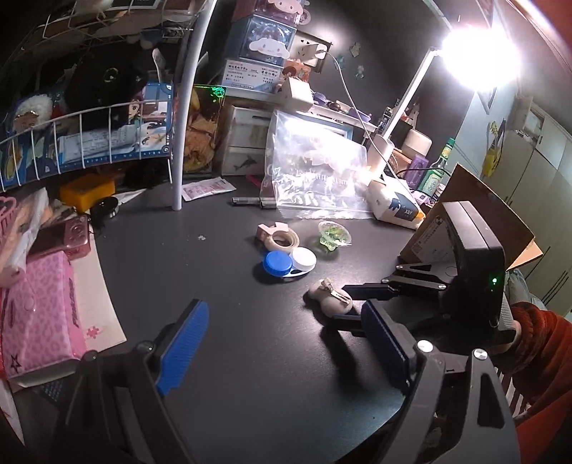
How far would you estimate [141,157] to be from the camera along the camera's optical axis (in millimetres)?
204

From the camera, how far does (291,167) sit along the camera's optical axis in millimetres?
323

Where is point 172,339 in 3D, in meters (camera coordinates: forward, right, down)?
(0.076, -0.047, 0.041)

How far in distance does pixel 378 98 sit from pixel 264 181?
550 mm

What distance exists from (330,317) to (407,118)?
0.720m

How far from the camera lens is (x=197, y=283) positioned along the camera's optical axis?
19.6 centimetres

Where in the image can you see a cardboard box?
[498, 209]

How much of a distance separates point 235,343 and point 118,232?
190 mm

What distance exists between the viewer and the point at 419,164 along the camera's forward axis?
0.578 meters

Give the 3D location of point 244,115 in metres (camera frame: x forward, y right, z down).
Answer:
(0.302, -0.065, -0.200)

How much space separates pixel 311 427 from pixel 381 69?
0.817 metres

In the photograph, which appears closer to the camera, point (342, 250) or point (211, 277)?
point (211, 277)

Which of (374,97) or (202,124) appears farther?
(374,97)

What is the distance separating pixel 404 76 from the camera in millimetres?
509

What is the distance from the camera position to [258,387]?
0.462ft

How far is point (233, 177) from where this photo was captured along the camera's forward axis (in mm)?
368

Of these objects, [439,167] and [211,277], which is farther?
[439,167]

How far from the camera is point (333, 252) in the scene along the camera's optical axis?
0.954 ft
